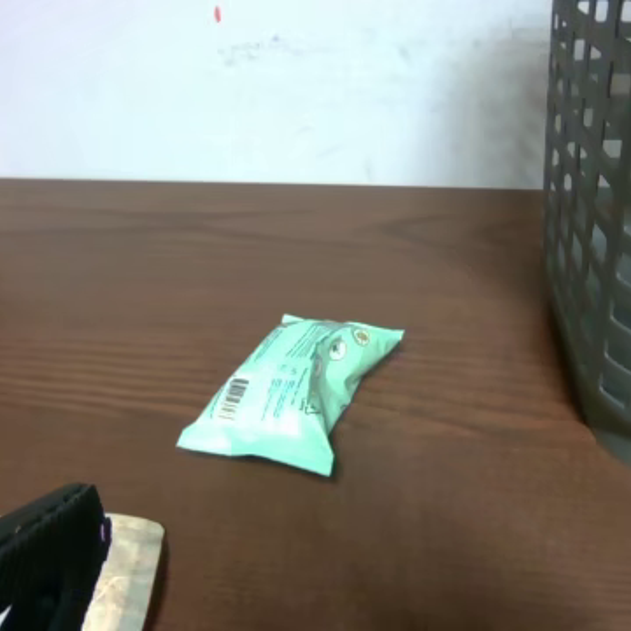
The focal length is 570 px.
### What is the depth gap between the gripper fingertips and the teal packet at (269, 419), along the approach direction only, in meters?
0.168 meters.

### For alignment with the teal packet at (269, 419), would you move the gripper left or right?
Left.

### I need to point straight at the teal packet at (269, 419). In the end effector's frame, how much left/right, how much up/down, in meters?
0.053 meters left, 0.103 meters down.

